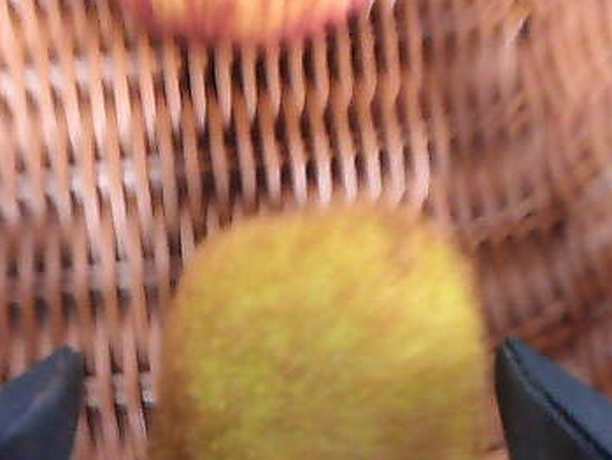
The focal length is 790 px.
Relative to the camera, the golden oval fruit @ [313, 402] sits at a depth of 115 mm.
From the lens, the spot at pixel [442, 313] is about 123 mm away.
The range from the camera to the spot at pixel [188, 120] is 169 mm.
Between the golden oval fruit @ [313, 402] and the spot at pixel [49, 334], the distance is 71 mm.
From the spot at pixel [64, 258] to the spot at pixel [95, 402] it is 30 mm.
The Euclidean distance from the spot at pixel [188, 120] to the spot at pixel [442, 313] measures 75 mm.
